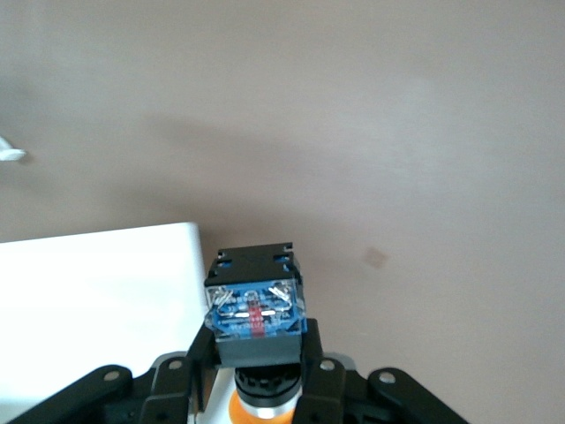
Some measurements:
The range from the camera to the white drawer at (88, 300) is 0.335 m.
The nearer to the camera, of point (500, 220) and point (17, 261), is point (17, 261).
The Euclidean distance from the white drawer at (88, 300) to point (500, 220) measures 0.509 m.
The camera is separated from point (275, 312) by 0.142 m.
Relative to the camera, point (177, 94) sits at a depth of 0.501 m.
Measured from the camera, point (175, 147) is 0.511 m away.
